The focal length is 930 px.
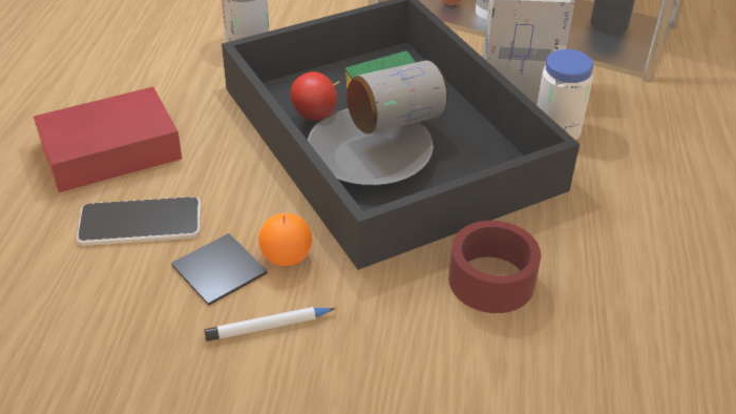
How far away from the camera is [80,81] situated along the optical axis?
1.325m

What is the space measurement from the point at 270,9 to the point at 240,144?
1.132 feet

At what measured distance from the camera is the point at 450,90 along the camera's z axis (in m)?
1.318

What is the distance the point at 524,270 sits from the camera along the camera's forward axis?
995 mm

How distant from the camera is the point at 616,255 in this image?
1.082m

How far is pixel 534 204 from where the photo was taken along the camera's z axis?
45.13 inches

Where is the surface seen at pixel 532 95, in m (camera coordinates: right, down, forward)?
(0.228, -0.154, 1.286)

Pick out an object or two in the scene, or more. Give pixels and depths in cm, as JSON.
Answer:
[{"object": "jar", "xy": [566, 88], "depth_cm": 117.1}, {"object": "marker", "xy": [265, 323], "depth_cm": 98.1}, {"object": "plate", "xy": [370, 151], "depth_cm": 120.6}]

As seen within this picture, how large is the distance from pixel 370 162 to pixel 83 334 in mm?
416

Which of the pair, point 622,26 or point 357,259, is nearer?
point 357,259

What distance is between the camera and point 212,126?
49.28 inches

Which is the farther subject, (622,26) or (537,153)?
(622,26)

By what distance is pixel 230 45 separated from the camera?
4.144 ft

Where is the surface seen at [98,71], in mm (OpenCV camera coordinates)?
(-390, -195, 1343)

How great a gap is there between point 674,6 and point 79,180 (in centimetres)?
92.0

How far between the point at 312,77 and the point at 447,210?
27.3 centimetres

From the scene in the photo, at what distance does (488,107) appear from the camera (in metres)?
1.255

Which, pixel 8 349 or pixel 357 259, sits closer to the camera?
pixel 8 349
